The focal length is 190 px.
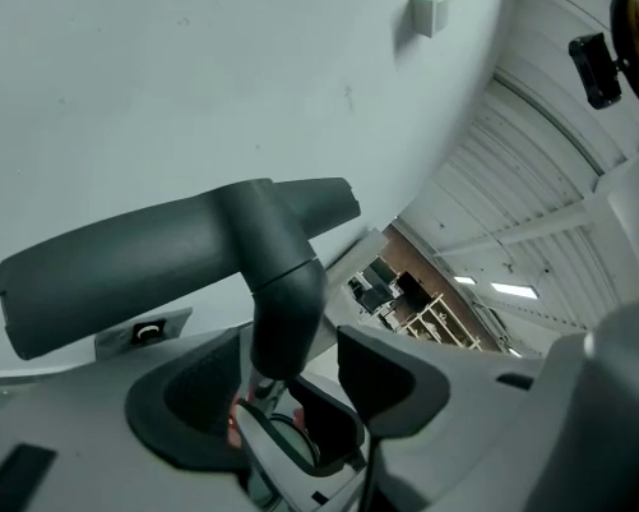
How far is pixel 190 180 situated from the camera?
21.6cm

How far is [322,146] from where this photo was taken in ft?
1.159

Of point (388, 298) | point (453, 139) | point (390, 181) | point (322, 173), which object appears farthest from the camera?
point (388, 298)

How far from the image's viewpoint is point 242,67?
0.471 ft

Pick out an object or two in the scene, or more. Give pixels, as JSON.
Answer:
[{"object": "nozzle", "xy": [166, 250]}]

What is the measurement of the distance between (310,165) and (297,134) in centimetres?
9.4

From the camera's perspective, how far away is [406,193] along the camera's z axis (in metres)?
1.391

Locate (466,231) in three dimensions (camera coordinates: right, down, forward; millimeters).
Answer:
(2612, -376, 3049)

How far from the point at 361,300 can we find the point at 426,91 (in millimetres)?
3407

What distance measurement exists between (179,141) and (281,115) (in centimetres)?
14.8

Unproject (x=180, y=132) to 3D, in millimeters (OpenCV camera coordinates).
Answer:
(-154, -139, 156)

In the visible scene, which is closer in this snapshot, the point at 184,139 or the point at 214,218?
the point at 214,218

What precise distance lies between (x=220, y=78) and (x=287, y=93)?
0.101 metres

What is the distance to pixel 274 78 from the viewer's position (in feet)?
0.588

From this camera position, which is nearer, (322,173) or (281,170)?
(281,170)

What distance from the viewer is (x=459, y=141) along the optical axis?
147.4 centimetres

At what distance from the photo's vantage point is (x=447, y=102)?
1.983ft

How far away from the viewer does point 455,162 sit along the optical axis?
2.068 m
